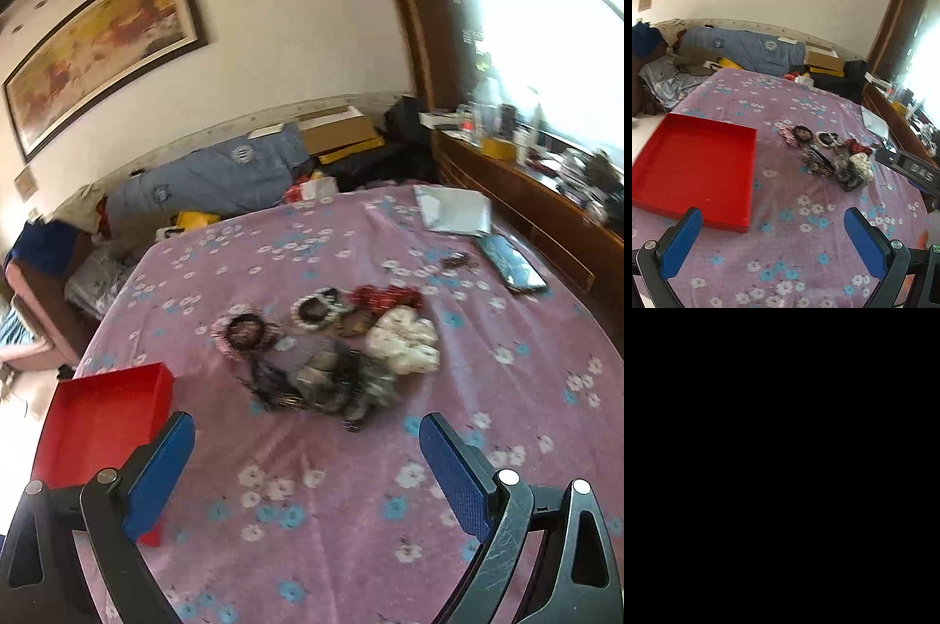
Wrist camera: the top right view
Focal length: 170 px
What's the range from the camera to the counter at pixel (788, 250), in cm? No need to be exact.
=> 25 centimeters
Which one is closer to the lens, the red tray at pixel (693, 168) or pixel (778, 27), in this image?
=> The red tray at pixel (693, 168)
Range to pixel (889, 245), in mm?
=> 64 millimeters
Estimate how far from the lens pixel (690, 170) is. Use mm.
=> 288 millimeters
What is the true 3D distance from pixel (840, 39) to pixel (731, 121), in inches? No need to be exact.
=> 72 inches
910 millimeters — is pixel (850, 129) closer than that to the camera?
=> Yes
